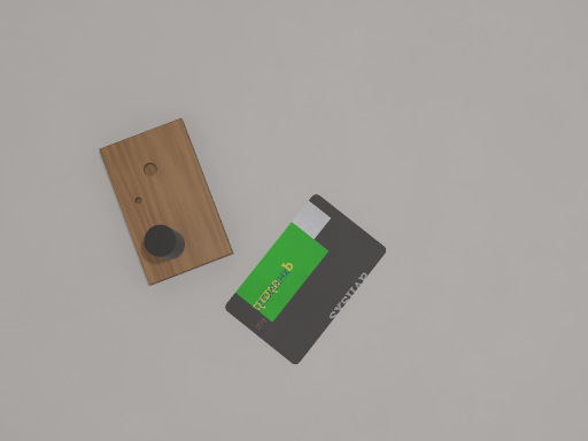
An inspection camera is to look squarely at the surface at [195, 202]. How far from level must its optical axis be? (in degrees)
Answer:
90°.
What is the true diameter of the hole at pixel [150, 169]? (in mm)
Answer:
8 mm.
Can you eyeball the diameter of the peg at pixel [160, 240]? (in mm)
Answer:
17 mm.
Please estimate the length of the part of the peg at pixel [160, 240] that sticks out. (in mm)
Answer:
35 mm.
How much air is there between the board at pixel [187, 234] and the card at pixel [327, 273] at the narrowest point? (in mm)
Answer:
15 mm.
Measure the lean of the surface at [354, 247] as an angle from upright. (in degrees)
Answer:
90°.
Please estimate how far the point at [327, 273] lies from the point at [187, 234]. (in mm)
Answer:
84 mm.
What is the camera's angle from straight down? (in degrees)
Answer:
5°.
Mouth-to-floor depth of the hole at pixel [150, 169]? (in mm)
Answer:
5 mm.
